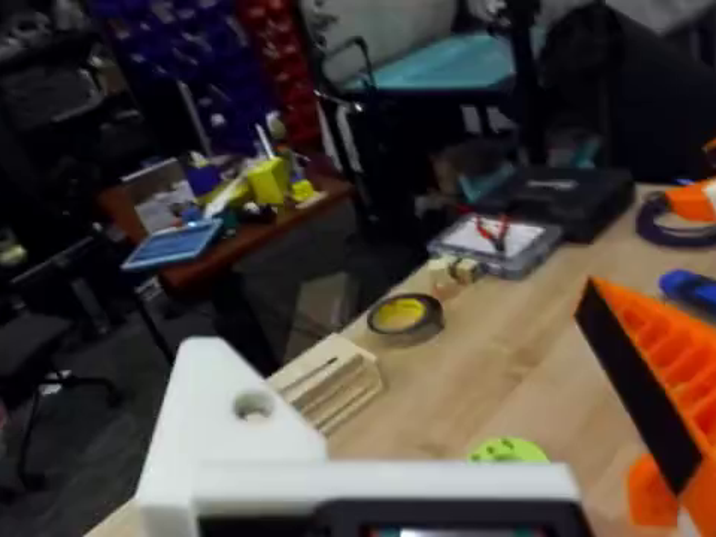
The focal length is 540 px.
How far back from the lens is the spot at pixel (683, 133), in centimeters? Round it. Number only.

176

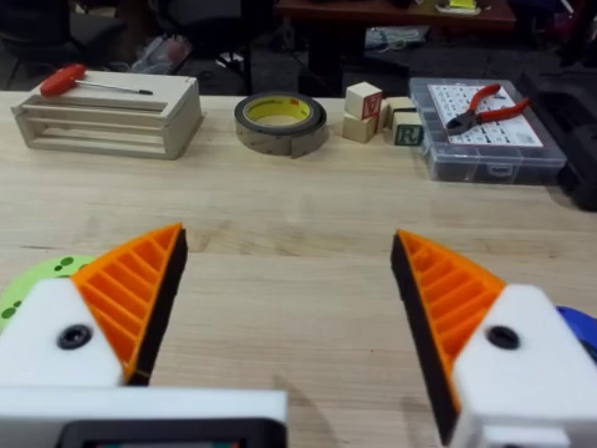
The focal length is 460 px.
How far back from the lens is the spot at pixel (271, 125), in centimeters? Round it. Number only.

52

